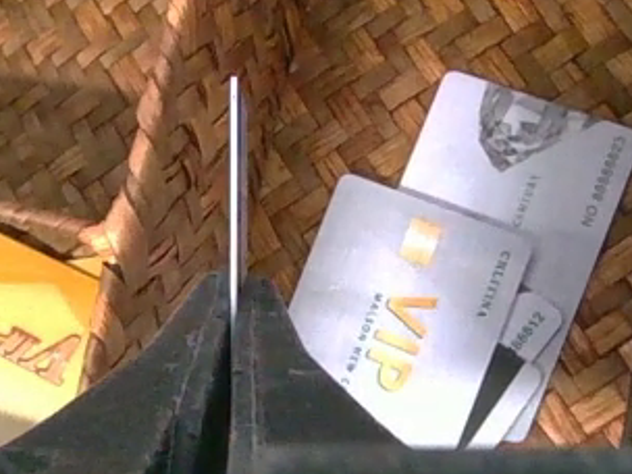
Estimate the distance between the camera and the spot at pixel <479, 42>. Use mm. It's 247 millimeters away.
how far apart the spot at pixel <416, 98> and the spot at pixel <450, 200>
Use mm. Somewhere around 31 millimeters.
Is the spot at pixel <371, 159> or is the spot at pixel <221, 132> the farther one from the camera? It would be the spot at pixel <371, 159>.
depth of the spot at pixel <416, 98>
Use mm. The camera is 250 millimeters from the spot at pixel <416, 98>.
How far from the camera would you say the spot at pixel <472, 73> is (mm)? Maybe 246 millimeters.
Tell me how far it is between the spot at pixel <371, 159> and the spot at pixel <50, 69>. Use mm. About 106 millimeters.
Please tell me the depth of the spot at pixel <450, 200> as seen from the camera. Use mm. I'd estimate 241 millimeters.
